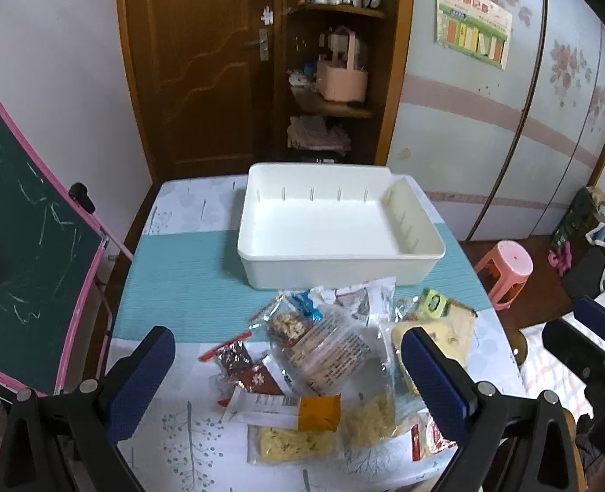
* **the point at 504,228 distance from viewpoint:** 146 cm
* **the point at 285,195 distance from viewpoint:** 56 cm
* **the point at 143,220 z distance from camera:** 142 cm
